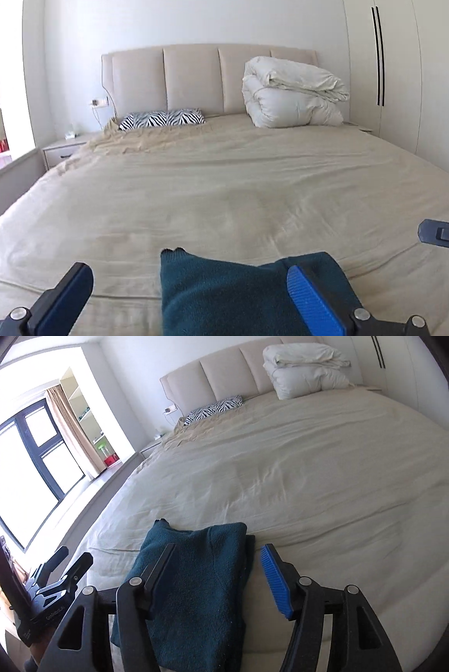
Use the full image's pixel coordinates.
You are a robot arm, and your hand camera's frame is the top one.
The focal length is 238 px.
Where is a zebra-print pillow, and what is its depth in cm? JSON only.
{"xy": [162, 118], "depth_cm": 166.7}
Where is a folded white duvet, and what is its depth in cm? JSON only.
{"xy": [293, 97], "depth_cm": 122.9}
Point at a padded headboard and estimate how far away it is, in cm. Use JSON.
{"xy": [189, 78], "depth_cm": 181.6}
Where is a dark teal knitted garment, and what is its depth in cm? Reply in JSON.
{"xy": [243, 328], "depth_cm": 20.6}
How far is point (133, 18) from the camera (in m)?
1.68
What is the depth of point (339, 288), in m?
0.23
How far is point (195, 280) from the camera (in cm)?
27.8
